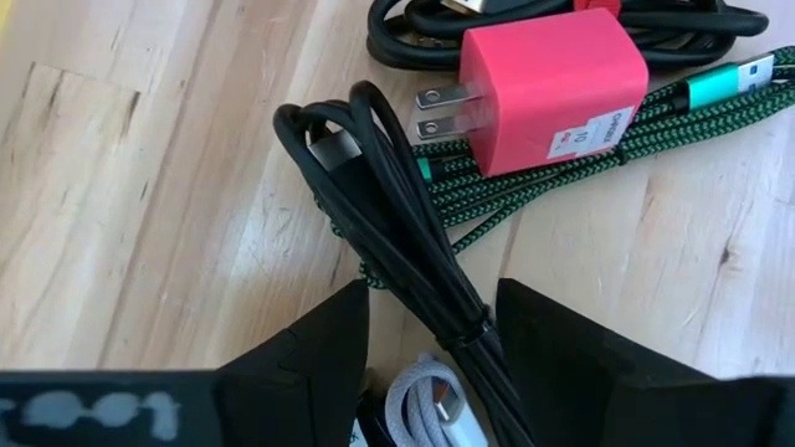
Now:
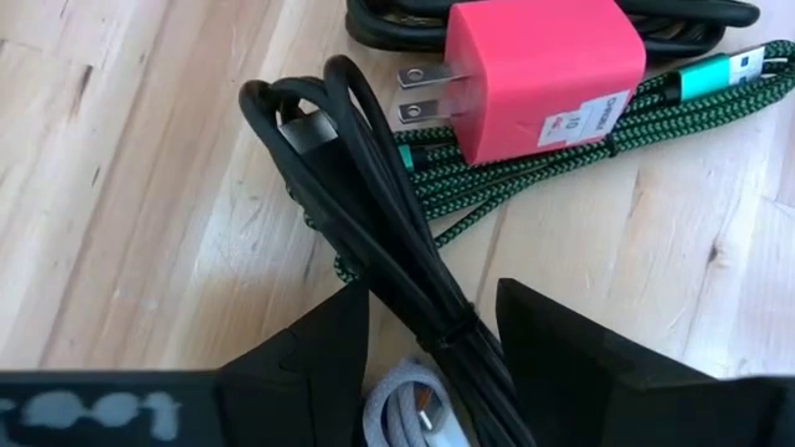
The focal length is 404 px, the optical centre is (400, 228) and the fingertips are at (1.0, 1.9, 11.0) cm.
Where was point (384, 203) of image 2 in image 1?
[404, 213]
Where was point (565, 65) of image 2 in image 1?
[571, 85]
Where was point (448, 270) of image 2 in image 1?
[465, 274]
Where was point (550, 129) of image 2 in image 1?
[559, 143]
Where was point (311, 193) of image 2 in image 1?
[337, 204]
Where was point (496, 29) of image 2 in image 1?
[506, 53]
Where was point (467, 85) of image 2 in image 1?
[480, 104]
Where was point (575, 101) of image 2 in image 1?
[582, 117]
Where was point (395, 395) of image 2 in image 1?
[414, 388]
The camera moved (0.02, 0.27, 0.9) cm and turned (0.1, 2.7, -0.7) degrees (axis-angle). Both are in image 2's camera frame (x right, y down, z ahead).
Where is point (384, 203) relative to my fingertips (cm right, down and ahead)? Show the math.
Same point in image 1: (404, 213)
Lens distortion: small
With the camera's turn undone = (404, 213) rotated by (-0.1, -2.7, 0.7) degrees = (385, 214)
Parallax in y = 214 - 203 = 11 px
Pixels from centre = 214 - 228 = -14 px
Depth = (focal length * move down - pixels from centre * move ahead) / parallax = (404 * 0.27 - (-14) * 0.9) / 11 = (109.08 - (-12.6)) / 11 = 121.68 / 11 = 11.1 cm
Right of the camera = (x - centre x) * depth / focal length = (384 - 400) * 11.1 / 404 = -0.4 cm
Down from the camera = (y - centre y) * depth / focal length = (203 - 228) * 11.1 / 404 = -0.7 cm
Offset = (right, down, depth) - fingertips = (-0.4, -0.7, 11.1) - (1.0, 1.9, 11.0) = (-1.4, -2.6, 0.1) cm
Between the fingers? no
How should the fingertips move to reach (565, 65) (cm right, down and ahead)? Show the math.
Same point in image 1: (571, 85)
Lens distortion: small
With the camera's turn undone = (571, 85) rotated by (-0.1, -2.7, 0.7) degrees = (551, 90)
Parallax in y = 90 - 65 = 25 px
Pixels from centre = 90 - 228 = -138 px
Depth = (focal length * move down - pixels from centre * move ahead) / parallax = (404 * 0.27 - (-138) * 0.9) / 25 = (109.08 - (-124.2)) / 25 = 233.28 / 25 = 9.3 cm
Right of the camera = (x - centre x) * depth / focal length = (565 - 400) * 9.3 / 404 = 3.8 cm
Down from the camera = (y - centre y) * depth / focal length = (65 - 228) * 9.3 / 404 = -3.8 cm
Offset = (right, down, depth) - fingertips = (3.8, -3.8, 9.3) - (1.0, 1.9, 11.0) = (2.8, -5.7, -1.7) cm
Between the fingers? no
